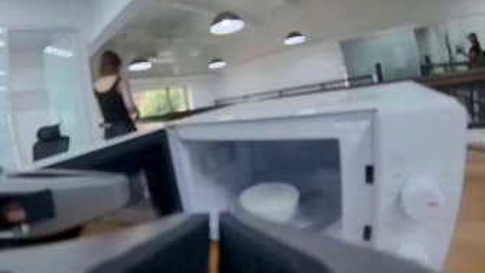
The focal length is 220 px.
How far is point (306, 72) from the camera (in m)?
5.066
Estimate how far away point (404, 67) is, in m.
3.727
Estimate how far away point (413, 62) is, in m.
3.585
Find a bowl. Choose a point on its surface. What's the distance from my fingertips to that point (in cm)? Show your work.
Where the fingertips would meet: at (199, 210), depth: about 10.7 cm
Bowl: at (267, 201), depth: about 33.7 cm
Ahead = object depth - fingertip depth = 33.7 - 10.7 = 23.0 cm
Right of the fingertips: about 9.8 cm
Down from the fingertips: about 10.1 cm
Distance = sqrt(ahead^2 + right^2 + down^2) = sqrt(23.0^2 + 9.8^2 + 10.1^2) = 27.0 cm
